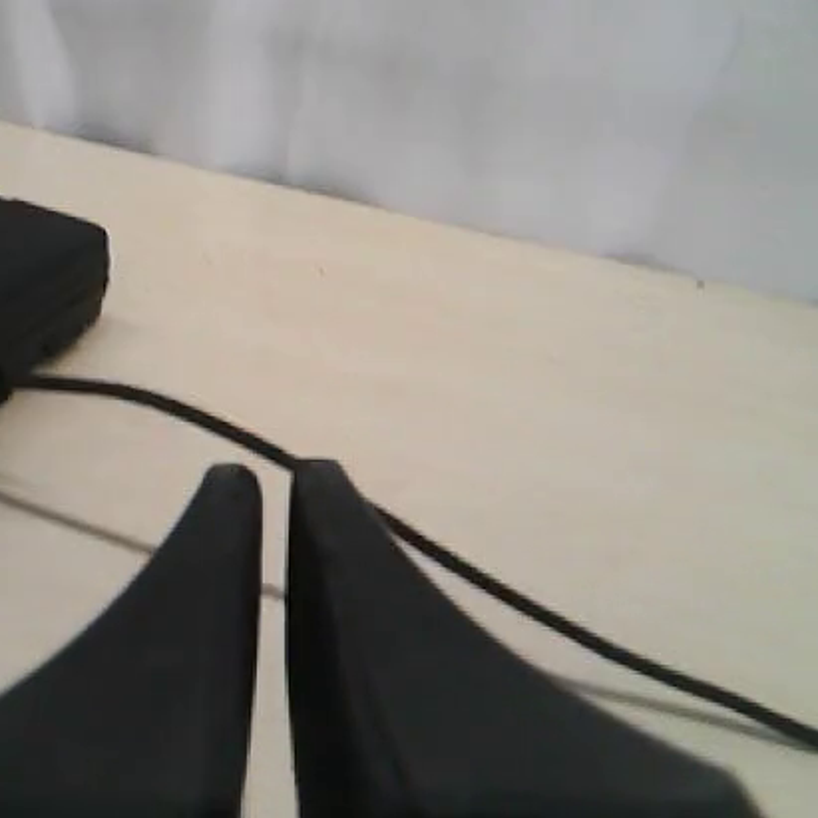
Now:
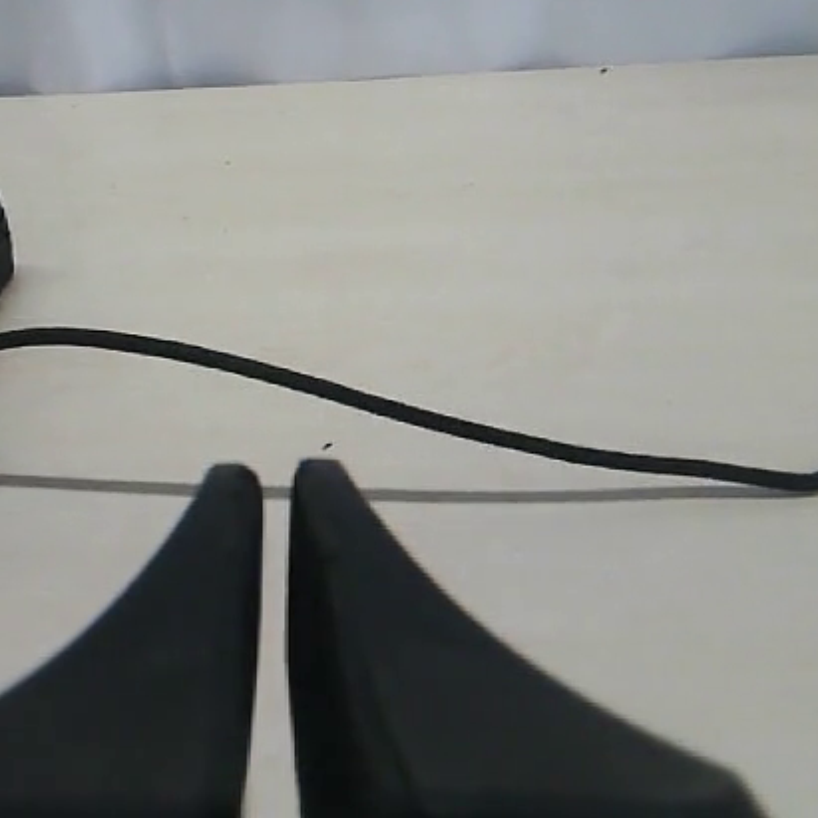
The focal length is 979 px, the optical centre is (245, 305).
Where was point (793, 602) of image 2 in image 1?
out of view
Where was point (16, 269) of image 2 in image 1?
[101, 316]
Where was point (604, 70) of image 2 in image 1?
[700, 284]
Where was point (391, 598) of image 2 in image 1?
on the gripper
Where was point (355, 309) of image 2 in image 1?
[415, 446]
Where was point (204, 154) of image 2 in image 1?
[300, 256]
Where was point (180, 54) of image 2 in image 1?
[299, 157]
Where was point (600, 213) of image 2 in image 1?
[671, 422]
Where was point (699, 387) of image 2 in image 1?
[739, 622]
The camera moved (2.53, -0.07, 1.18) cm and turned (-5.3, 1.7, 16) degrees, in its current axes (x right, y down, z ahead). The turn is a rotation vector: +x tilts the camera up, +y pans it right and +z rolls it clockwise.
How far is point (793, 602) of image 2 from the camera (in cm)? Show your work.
Same point in image 1: out of view, so can't triangulate
Estimated depth ≈ 31.6 cm
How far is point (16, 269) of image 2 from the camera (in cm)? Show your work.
Same point in image 1: (101, 316)
Lens distortion: small
Without the rotation = (101, 316) rotated by (5.3, -1.7, -16) degrees = (67, 270)
Disparity in x = 67 − 16 = 51 px
Pixels from centre = 67 − 245 = -178 px
Depth = (focal length × move right − pixels from centre × move ahead) / disparity = (979 × 2.53 − (-178) × 1.18) / 51 = (2476.87 − (-210.04)) / 51 = 2686.91 / 51 = 52.7 cm
